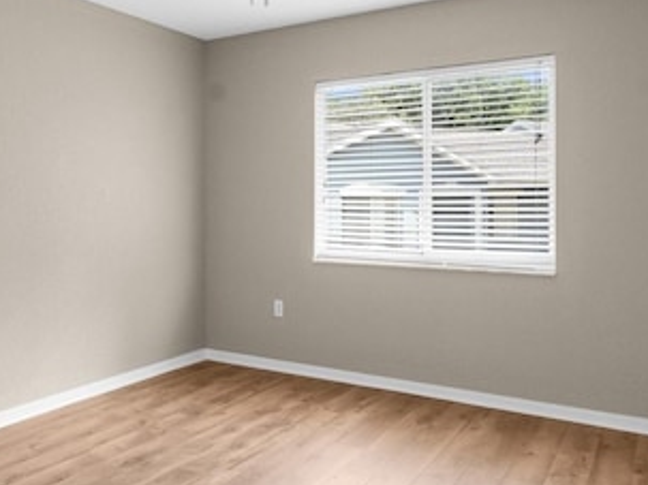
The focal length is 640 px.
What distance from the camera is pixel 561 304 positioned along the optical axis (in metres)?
3.83

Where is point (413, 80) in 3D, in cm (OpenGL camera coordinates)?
(59, 110, -426)

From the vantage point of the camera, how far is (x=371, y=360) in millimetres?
4433

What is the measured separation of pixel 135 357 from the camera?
4.46 meters

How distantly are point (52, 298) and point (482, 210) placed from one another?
271 centimetres

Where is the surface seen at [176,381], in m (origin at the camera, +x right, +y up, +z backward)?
(-1.04, -0.96, -4.48)

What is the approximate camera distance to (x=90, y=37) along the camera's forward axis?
3.97 m

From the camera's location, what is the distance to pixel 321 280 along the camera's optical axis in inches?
182

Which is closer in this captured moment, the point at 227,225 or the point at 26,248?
the point at 26,248

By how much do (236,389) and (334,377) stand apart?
0.71 metres

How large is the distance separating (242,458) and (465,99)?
253 centimetres

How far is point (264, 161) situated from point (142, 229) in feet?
3.42

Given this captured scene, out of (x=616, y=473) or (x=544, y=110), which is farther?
(x=544, y=110)

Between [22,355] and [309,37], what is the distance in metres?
2.85

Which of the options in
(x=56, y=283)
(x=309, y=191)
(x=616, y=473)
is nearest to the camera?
(x=616, y=473)

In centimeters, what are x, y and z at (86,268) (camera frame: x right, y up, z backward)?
(-154, -16, -404)

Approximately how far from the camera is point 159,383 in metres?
4.42

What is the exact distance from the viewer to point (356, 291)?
4.48 meters

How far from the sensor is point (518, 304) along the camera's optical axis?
12.9ft

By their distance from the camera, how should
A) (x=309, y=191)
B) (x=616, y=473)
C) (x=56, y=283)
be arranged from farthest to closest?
(x=309, y=191), (x=56, y=283), (x=616, y=473)

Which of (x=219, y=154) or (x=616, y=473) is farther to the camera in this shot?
(x=219, y=154)

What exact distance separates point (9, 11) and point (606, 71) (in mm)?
3390

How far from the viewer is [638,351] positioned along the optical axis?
12.0 ft
